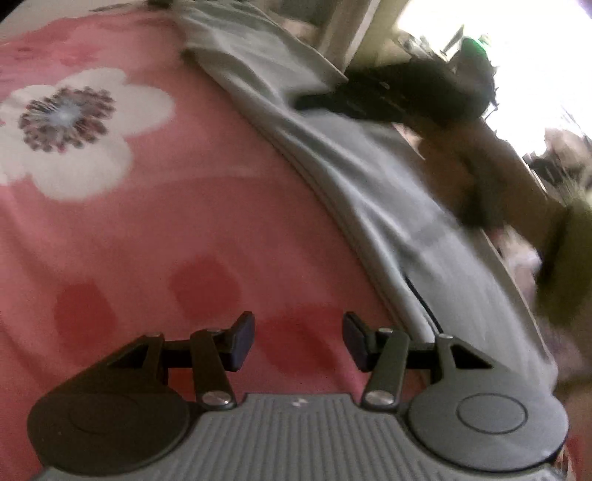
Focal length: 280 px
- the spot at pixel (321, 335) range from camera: 20.9 centimetres
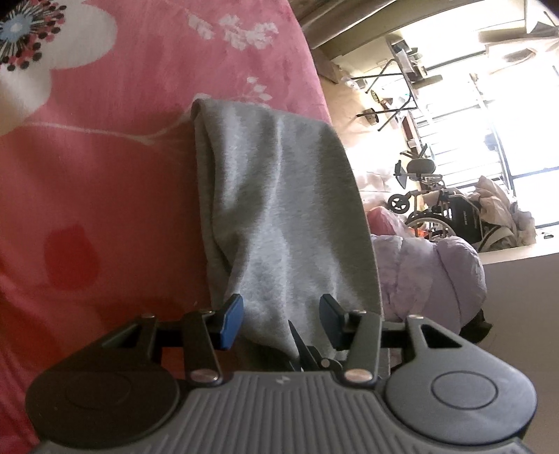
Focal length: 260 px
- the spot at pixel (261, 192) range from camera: 21.5 centimetres
